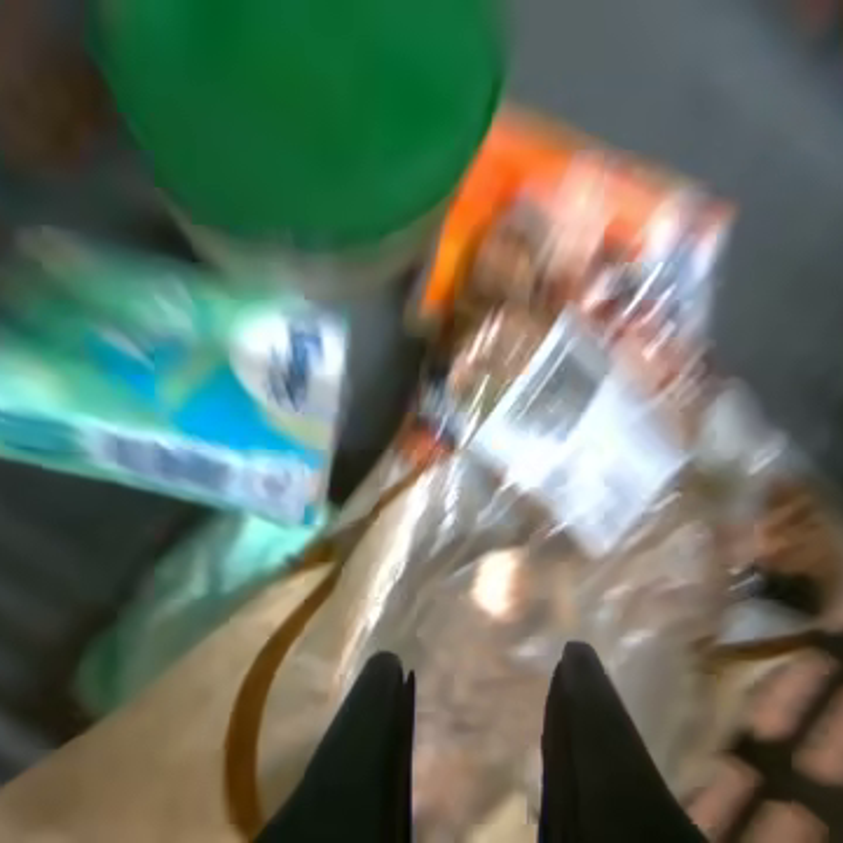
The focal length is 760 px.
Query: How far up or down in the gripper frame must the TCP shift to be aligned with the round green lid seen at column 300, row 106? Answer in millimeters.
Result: Up by 64 millimeters
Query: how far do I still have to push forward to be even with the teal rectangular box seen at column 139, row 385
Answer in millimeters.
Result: 77 millimeters
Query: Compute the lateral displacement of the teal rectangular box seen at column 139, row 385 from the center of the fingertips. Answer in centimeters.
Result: Left by 6.7 centimeters
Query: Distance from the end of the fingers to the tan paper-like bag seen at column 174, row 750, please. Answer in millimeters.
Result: 87 millimeters
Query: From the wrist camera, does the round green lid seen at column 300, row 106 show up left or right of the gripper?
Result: Left
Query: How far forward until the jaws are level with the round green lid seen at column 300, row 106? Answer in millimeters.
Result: 69 millimeters
